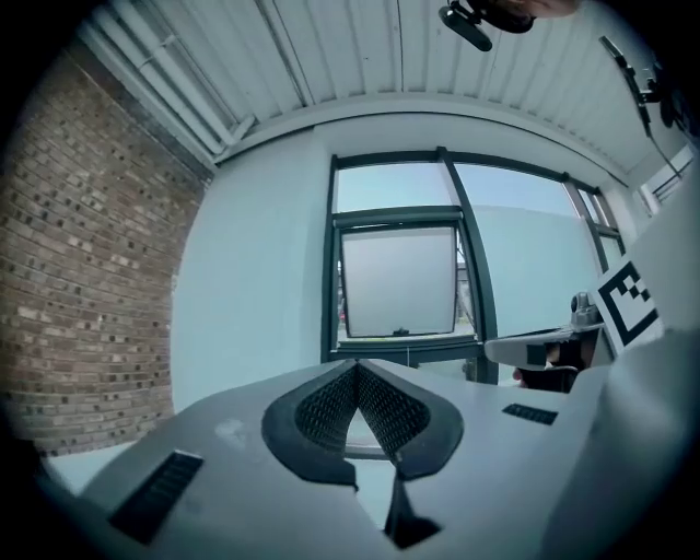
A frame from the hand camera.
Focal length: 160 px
Operator: In terms of distance from the camera, does the surface at <435, 288> exceed the surface at <363, 342>?
(A) No (B) Yes
Robot: (B) Yes
Operator: The surface at <399, 254> vs the surface at <243, 221>: is the first one farther from the camera?
(A) Yes (B) No
Robot: (A) Yes
Operator: In terms of distance from the camera, does the surface at <302, 166> exceed the surface at <273, 270>?
(A) No (B) Yes
Robot: (B) Yes
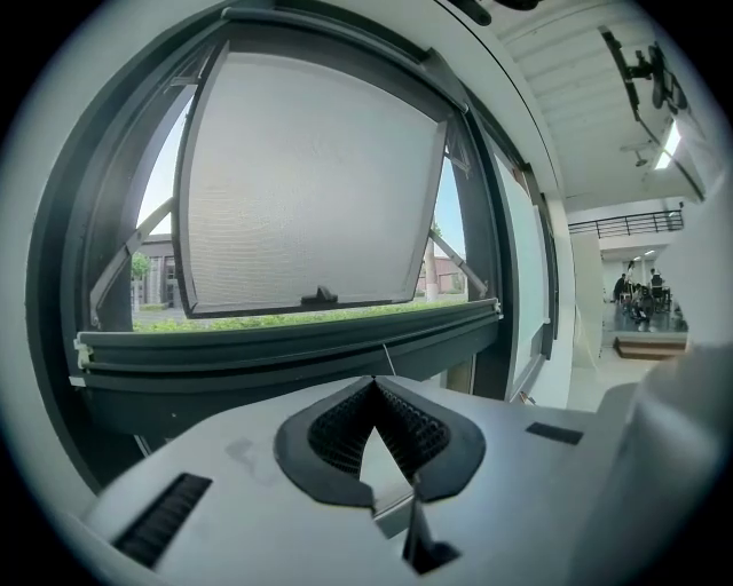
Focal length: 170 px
Operator: In terms of distance from the camera, does the surface at <241, 359> exceed the surface at <361, 279>?
(A) No (B) Yes
Robot: (A) No
Operator: The surface at <280, 210> vs the surface at <338, 363>: is the first one farther from the camera?
(A) Yes (B) No
Robot: (A) Yes
